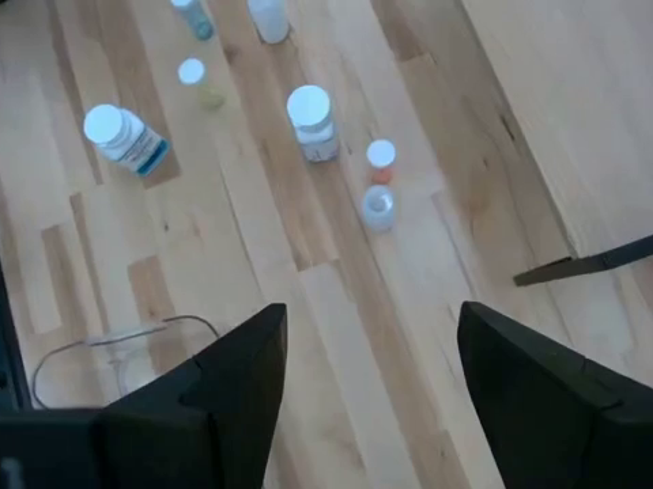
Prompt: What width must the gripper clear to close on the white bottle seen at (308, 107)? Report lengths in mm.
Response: 35 millimetres

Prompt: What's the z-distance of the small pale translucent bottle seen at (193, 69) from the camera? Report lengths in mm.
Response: 438 millimetres

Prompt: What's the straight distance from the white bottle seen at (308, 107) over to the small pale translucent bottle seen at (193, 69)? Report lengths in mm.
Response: 134 millimetres

